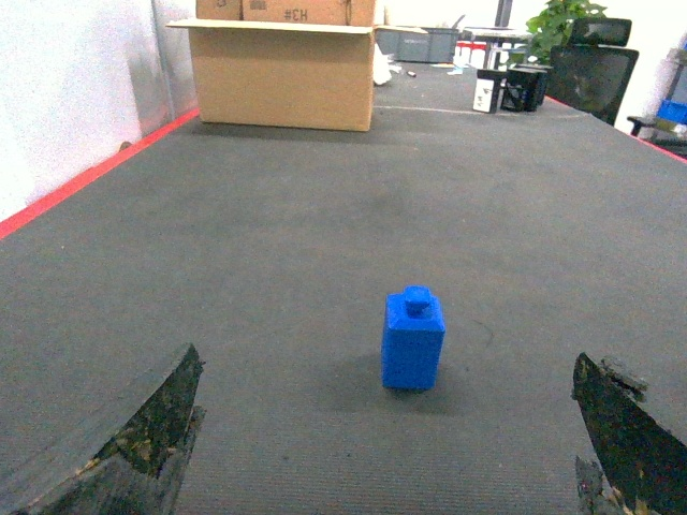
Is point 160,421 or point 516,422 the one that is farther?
point 516,422

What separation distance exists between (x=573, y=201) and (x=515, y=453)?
607 millimetres

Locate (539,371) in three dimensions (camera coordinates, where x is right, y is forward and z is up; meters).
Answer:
(0.175, 0.405, -0.096)

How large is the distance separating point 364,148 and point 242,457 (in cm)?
82.7

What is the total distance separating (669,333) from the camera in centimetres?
46.1

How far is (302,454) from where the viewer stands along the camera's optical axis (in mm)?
325

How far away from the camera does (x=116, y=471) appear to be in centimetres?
6.8

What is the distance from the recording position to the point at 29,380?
37.4cm

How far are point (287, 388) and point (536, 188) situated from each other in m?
0.680

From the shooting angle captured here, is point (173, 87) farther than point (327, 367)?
Yes

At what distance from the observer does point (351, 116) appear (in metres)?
1.125

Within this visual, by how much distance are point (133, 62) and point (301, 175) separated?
505 millimetres

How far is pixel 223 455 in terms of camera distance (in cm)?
32.1

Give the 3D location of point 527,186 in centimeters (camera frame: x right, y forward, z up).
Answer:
(34.4, 85.0, 16.4)

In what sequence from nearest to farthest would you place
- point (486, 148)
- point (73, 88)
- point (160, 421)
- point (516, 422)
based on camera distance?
point (160, 421), point (516, 422), point (73, 88), point (486, 148)

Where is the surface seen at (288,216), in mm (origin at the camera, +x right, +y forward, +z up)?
(-100, 682, 83)

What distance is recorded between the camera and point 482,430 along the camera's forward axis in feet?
1.137

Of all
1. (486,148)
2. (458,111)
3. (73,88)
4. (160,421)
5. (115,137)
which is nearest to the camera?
(160,421)

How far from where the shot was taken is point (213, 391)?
0.371 meters

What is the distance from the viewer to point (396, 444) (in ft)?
1.095

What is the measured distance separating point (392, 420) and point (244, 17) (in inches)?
41.76

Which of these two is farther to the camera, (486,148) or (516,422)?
(486,148)

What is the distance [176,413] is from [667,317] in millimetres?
559
